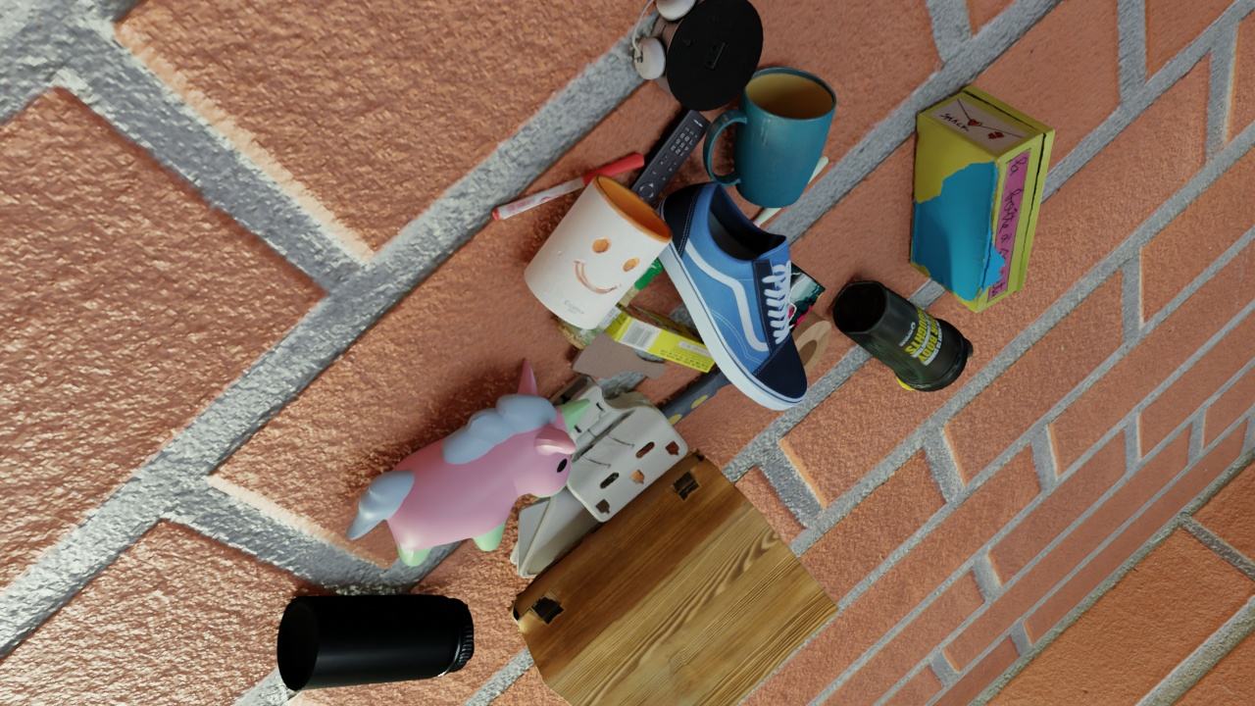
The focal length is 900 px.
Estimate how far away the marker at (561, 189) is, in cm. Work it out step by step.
Edges: (491, 217), (643, 157)
Real size parallel to the image plane ≈ 13.8 cm
Size in pixels = √((643 − 491)² + (217 − 157)²) = 163 px
Distance = focal length × real size / size in pixels = 900 × 13.8 / 163 = 76.2 cm
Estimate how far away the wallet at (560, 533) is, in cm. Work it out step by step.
Edges: (510, 561), (581, 503)
Real size parallel to the image plane ≈ 10.1 cm
Size in pixels = √((581 − 510)² + (561 − 503)²) = 92 px
Distance = focal length × real size / size in pixels = 900 × 10.1 / 92 = 98.8 cm
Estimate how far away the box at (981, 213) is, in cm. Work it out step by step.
Edges: (1001, 101), (961, 302)
Real size parallel to the image plane ≈ 22.6 cm
Size in pixels = √((1001 − 961)² + (302 − 101)²) = 205 px
Distance = focal length × real size / size in pixels = 900 × 22.6 / 205 = 99.2 cm
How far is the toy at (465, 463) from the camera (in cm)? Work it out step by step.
Edges: (398, 554), (585, 407)
Real size parallel to the image plane ≈ 21.9 cm
Size in pixels = √((585 − 398)² + (554 − 407)²) = 238 px
Distance = focal length × real size / size in pixels = 900 × 21.9 / 238 = 82.8 cm
